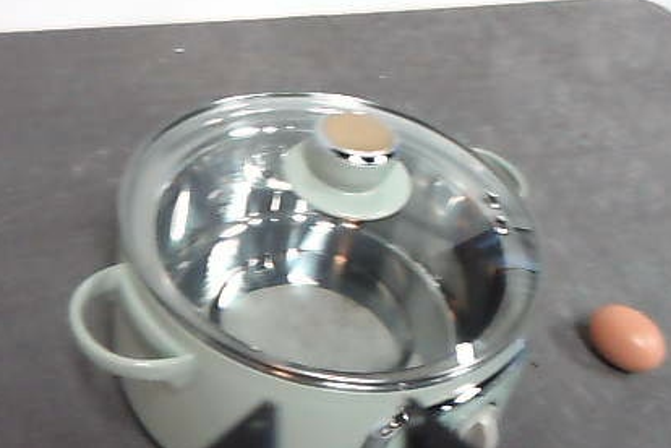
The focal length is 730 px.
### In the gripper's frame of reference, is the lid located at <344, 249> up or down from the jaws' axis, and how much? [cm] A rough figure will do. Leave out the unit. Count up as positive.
-9

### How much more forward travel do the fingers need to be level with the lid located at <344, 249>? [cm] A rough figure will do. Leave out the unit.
38

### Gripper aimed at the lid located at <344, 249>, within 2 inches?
Nope.

